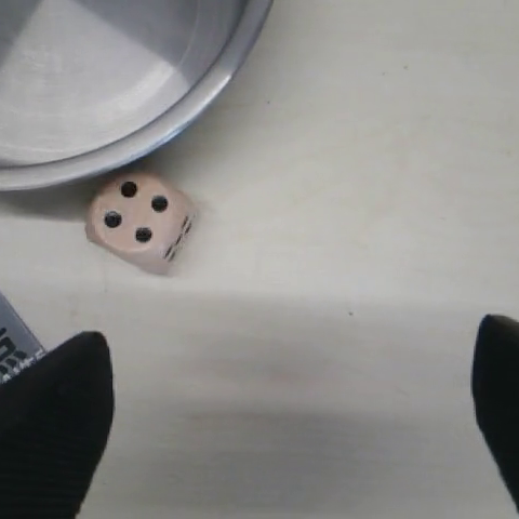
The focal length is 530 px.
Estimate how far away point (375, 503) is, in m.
0.202
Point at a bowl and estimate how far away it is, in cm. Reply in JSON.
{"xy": [51, 92], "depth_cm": 21.3}
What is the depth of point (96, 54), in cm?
21.5
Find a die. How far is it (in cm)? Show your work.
Pixel: (140, 216)
Edge pixels: (98, 193), (183, 242)
Size in pixels = √((183 - 98)² + (242 - 193)²) = 98 px
Actual size ≈ 3.4 cm
Depth = focal length · actual size / size in pixels = 530 · 3.4 / 98 = 18.4 cm
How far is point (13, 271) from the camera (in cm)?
20.6
